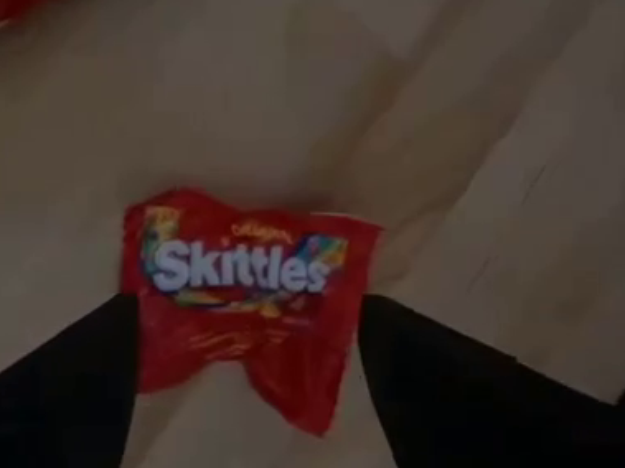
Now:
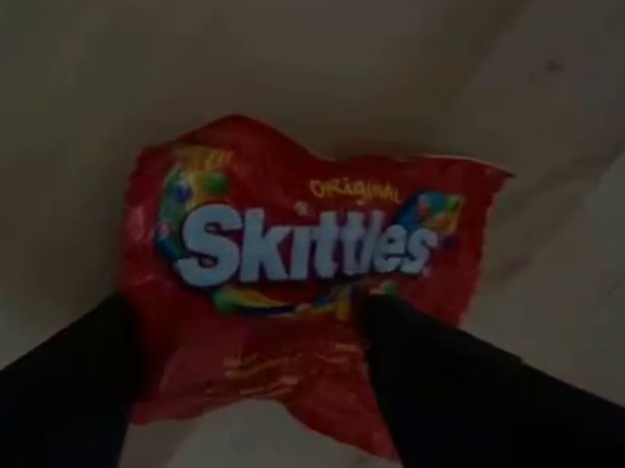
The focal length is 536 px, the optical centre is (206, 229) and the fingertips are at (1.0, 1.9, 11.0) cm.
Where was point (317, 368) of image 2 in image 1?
[262, 339]
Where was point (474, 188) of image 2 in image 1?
[353, 235]
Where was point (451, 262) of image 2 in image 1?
[343, 286]
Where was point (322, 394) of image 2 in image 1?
[268, 359]
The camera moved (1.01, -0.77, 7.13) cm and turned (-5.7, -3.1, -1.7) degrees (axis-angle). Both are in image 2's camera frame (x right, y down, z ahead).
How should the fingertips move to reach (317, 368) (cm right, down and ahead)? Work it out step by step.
In image 1: (262, 339)
Lens distortion: small
Corrected for the turn = (262, 339) rotated by (5.7, 3.1, 1.7) degrees = (288, 287)
Parallax in y = 287 - 368 = -81 px
Pixels from centre = 287 - 229 = 58 px
Depth = (focal length · move down - pixels from centre · move ahead) / parallax = (536 · (-0.77) - 58 · 7.13) / (-81) = (-412.72 - 413.54) / (-81) = -826.26 / (-81) = 10.2 cm
Right of the camera = (x - centre x) · depth / focal length = (317 - 206) · 10.2 / 536 = 2.1 cm
Down from the camera = (y - centre y) · depth / focal length = (368 - 229) · 10.2 / 536 = 2.6 cm
Offset = (right, down, depth) - fingertips = (2.1, 2.6, 10.2) - (1.0, 1.9, 11.0) = (1.1, 0.7, -0.8) cm
Between the fingers? yes
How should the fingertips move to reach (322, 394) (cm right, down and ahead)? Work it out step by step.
In image 1: (268, 359)
Lens distortion: small
Corrected for the turn = (268, 359) rotated by (5.7, 3.1, 1.7) degrees = (293, 307)
Parallax in y = 307 - 394 = -87 px
Pixels from centre = 307 - 229 = 78 px
Depth = (focal length · move down - pixels from centre · move ahead) / parallax = (536 · (-0.77) - 78 · 7.13) / (-87) = (-412.72 - 556.14) / (-87) = -968.86 / (-87) = 11.1 cm
Right of the camera = (x - centre x) · depth / focal length = (322 - 206) · 11.1 / 536 = 2.4 cm
Down from the camera = (y - centre y) · depth / focal length = (394 - 229) · 11.1 / 536 = 3.4 cm
Offset = (right, down, depth) - fingertips = (2.4, 3.4, 11.1) - (1.0, 1.9, 11.0) = (1.4, 1.5, 0.1) cm
Between the fingers? maybe
